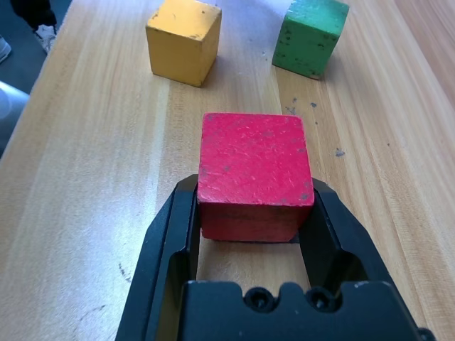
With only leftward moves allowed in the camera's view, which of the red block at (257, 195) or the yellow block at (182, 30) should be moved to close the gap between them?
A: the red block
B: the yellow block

A: the red block

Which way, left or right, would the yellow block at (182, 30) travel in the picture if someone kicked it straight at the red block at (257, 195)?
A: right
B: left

A: right

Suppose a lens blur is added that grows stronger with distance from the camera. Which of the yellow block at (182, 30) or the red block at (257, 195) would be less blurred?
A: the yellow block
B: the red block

B: the red block

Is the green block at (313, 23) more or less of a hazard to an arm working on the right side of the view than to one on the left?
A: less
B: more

B: more

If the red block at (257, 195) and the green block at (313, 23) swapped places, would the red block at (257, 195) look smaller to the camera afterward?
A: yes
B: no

A: yes

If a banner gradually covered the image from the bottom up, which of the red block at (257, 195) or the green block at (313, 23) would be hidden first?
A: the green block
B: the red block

B: the red block

